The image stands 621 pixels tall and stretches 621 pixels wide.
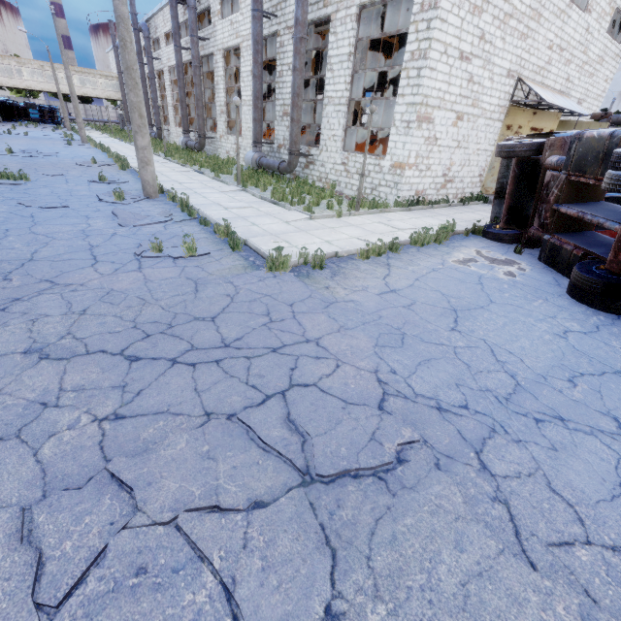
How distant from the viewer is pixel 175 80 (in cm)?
3184

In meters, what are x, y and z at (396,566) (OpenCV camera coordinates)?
(0.56, 1.67, 2.03)

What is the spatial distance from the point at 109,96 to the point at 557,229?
6391 cm

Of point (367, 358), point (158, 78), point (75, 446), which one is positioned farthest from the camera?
point (158, 78)

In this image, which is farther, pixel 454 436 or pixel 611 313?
pixel 611 313

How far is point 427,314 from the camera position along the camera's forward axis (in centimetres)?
509

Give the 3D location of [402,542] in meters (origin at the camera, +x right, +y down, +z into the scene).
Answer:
(0.63, 1.61, 2.14)

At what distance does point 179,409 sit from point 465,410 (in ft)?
9.62

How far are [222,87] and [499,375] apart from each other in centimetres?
2675

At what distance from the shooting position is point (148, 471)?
2371 mm

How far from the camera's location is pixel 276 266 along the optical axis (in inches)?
238

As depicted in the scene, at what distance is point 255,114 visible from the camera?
1775 cm

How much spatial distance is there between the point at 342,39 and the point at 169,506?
17.1 meters

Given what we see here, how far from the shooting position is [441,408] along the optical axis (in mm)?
3309

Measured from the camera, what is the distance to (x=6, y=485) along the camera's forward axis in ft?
7.46

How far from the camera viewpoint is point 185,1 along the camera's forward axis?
22.9 m

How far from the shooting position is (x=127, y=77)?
909cm

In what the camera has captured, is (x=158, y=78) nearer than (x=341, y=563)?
No

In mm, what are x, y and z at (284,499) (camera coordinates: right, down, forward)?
(-191, 1404, 2311)

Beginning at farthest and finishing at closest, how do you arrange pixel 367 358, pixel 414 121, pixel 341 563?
pixel 414 121, pixel 367 358, pixel 341 563

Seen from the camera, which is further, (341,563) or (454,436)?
(454,436)

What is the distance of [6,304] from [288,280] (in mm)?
4134

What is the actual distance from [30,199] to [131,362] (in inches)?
357
